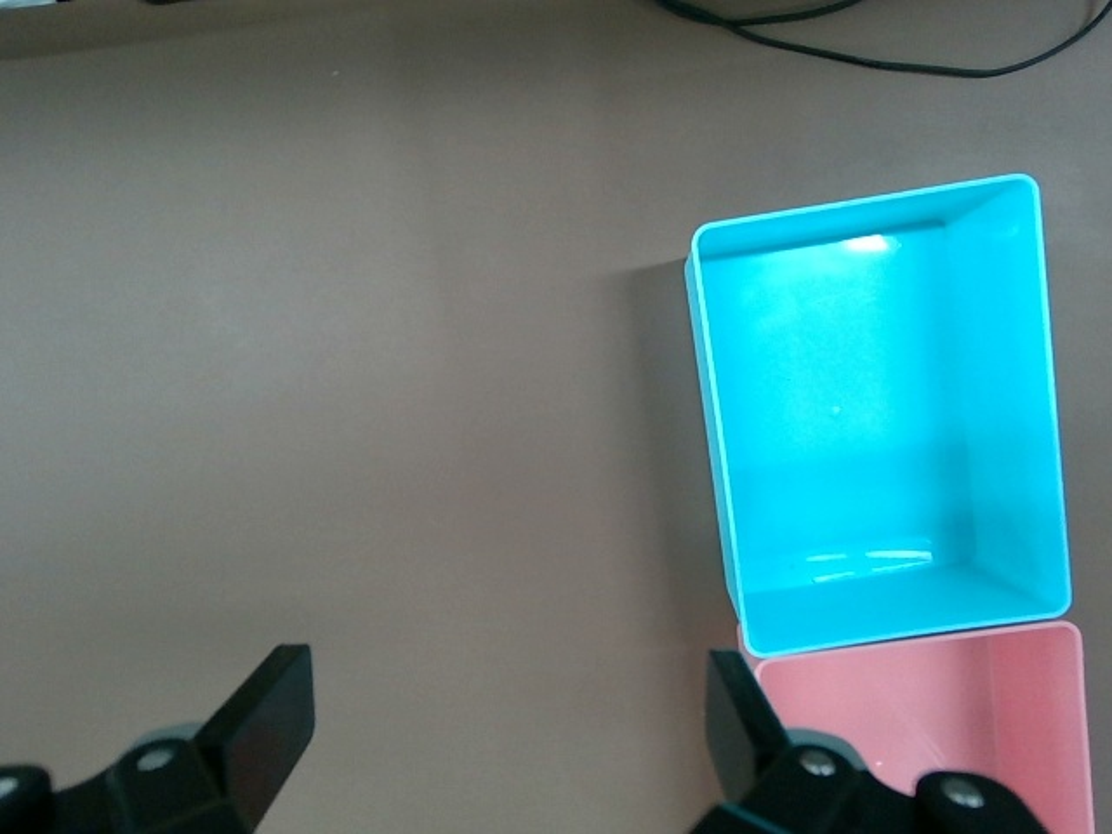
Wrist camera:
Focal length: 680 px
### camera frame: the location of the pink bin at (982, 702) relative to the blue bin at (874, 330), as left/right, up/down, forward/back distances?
right 0.110 meters, down 0.327 meters and forward 0.027 meters

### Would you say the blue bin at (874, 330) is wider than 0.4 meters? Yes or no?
no

